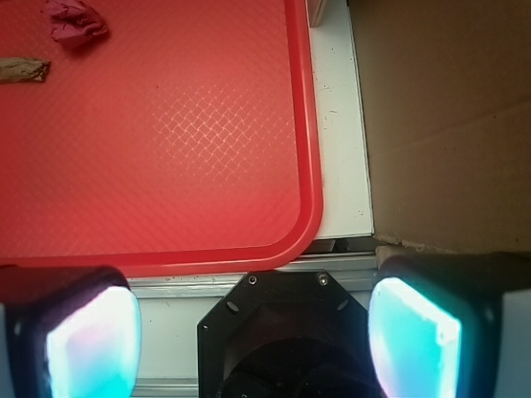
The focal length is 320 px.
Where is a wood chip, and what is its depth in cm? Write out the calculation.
Location: (17, 69)
Edge pixels: (18, 57), (18, 82)
Size in pixels = 82 - 57 = 25 px
Actual size ≈ 2.8 cm
Distance = focal length × actual size / size in pixels = 320 × 2.8 / 25 = 35.8 cm
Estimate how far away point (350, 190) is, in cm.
32.5
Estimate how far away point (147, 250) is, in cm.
32.2
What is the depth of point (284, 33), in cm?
33.6
